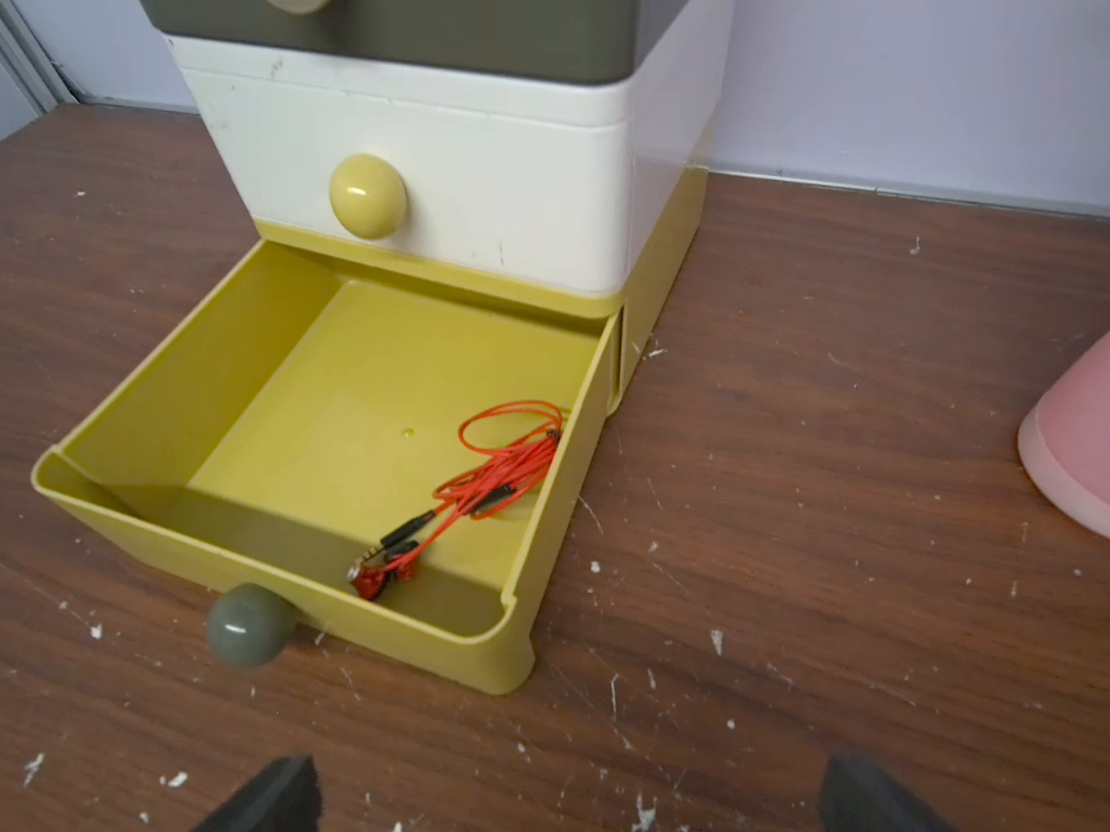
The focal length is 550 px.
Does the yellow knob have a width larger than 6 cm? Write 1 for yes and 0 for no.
0

